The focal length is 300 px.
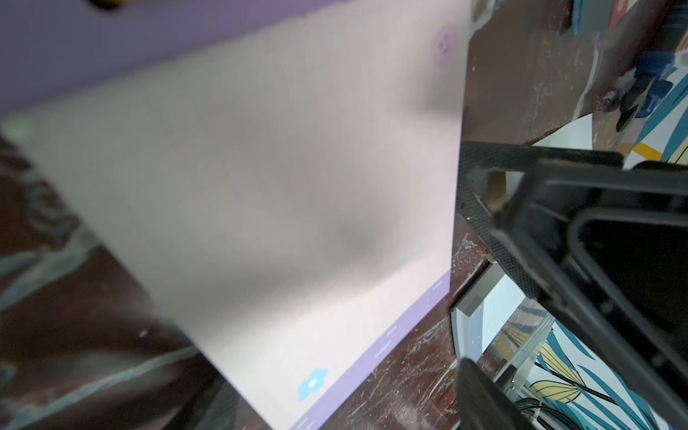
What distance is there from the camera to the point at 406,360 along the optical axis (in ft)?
0.643

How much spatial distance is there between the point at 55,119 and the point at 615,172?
4.26 inches

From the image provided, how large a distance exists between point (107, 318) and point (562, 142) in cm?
25.6

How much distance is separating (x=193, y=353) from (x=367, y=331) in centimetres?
7.1

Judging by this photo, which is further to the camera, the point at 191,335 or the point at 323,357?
the point at 323,357

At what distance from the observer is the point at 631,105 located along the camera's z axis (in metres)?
0.234

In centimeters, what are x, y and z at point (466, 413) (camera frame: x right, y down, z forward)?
(3.5, 5.3, 8.9)

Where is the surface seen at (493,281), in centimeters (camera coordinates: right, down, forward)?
(10.3, 4.3, 20.9)

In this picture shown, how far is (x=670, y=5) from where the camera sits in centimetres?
23.9

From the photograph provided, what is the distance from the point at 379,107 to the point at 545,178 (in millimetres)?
43

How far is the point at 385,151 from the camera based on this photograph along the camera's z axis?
0.091m

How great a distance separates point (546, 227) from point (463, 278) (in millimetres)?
138

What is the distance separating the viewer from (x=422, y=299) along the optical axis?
157 millimetres

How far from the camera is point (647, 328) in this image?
71mm

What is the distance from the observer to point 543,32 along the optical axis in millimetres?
133

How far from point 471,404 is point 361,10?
0.099 m

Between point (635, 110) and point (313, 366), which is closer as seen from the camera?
point (313, 366)

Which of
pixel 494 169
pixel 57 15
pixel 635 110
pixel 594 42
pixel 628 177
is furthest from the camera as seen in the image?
pixel 635 110

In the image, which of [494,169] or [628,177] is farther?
[494,169]

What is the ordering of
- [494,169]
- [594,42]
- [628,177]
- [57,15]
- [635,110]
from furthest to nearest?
[635,110], [594,42], [494,169], [628,177], [57,15]

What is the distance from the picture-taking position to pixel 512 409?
0.074 meters

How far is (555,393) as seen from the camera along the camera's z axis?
0.705m

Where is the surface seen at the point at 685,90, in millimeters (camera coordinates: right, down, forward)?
(473, -161, 405)
